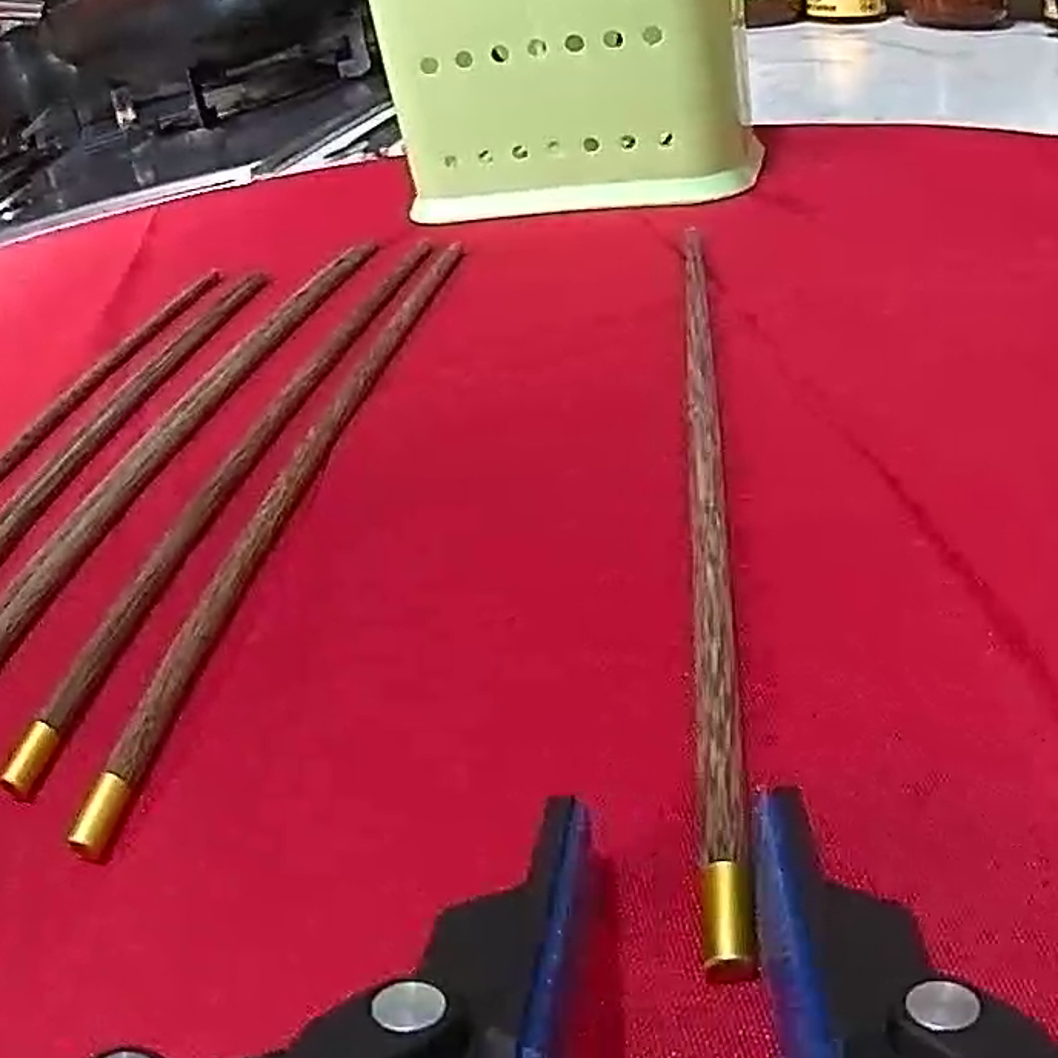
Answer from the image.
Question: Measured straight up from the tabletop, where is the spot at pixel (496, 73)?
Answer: 5.7 centimetres.

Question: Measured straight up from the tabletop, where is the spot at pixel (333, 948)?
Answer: 0.0 centimetres.

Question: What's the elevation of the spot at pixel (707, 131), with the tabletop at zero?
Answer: 2.5 centimetres.

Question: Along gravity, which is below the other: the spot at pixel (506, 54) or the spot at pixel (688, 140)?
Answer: The spot at pixel (688, 140).

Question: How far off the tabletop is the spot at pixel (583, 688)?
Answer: 0.0 centimetres.

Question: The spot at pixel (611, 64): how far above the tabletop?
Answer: 5.5 centimetres.

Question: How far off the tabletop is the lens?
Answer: 11.9 centimetres.

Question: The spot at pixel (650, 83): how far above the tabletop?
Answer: 4.6 centimetres.

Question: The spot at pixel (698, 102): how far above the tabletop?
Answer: 3.7 centimetres.

